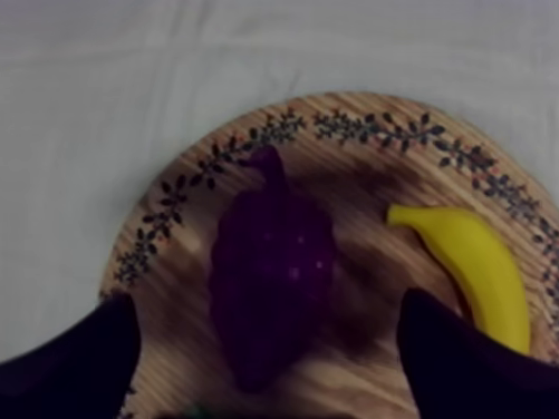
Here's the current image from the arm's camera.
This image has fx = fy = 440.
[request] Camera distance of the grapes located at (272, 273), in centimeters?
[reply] 20.5cm
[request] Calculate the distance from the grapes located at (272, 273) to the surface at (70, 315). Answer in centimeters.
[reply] 16.5cm
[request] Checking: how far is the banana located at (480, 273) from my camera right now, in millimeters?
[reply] 211mm
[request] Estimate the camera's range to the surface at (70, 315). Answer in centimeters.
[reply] 27.4cm
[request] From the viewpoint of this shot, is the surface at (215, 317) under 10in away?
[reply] yes
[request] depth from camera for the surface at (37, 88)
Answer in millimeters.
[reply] 314mm
